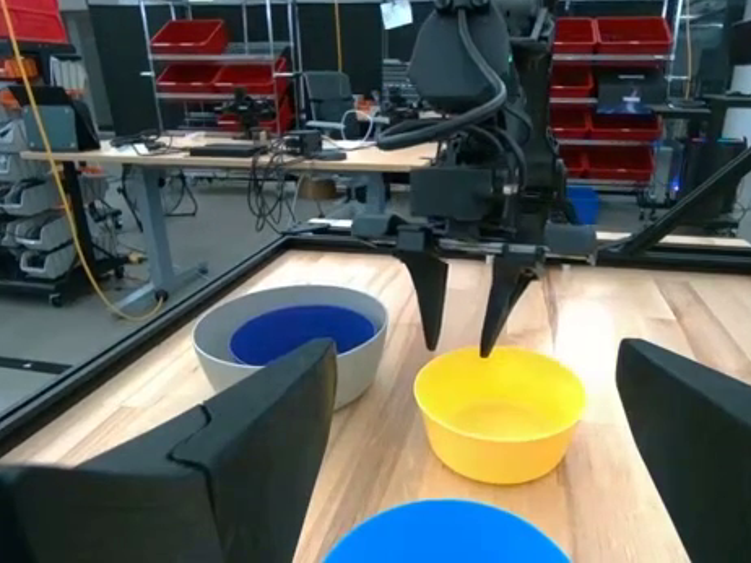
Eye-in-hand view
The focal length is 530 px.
(1) Give the two-axis move, ignoring depth, that centers the gripper on the yellow bowl at pixel x=503, y=401. Roughly is fine.
Solution: right by 0.04 m and down by 0.18 m
(2) is the grey bowl at pixel x=221, y=321 more right than the gripper fingers
Solution: no
(3) Figure out whether the dark blue bowl at pixel x=272, y=334 lies left or right of the hand.
Solution: left
(4) Tool tip moves 0.44 m along its heading. Still short of the yellow bowl at pixel x=503, y=401 afterwards?
Solution: no
